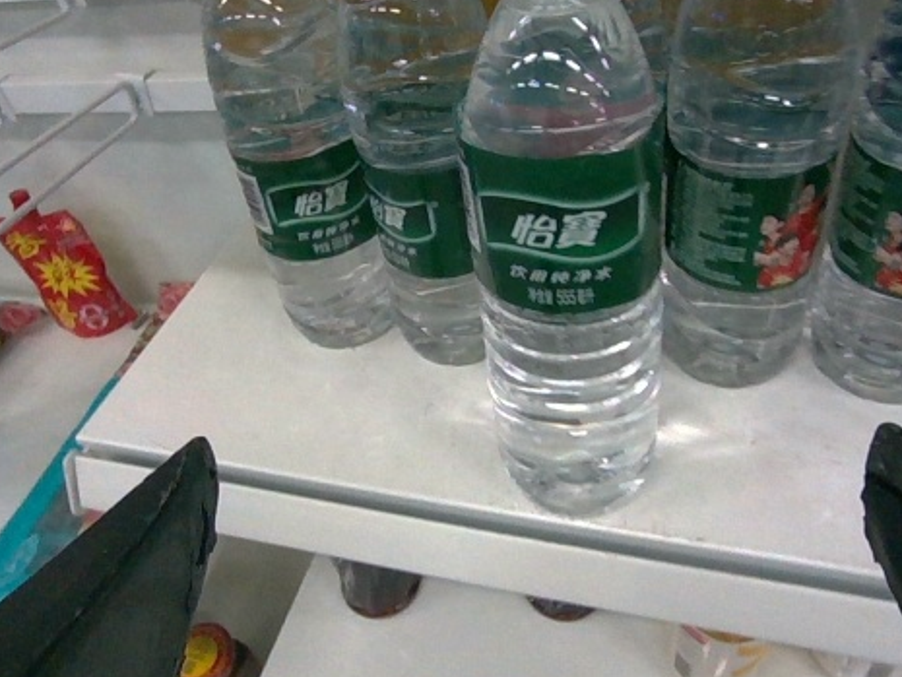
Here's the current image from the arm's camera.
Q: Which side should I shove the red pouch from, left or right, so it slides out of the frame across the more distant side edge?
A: left
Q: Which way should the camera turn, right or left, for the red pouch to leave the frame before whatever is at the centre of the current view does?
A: right
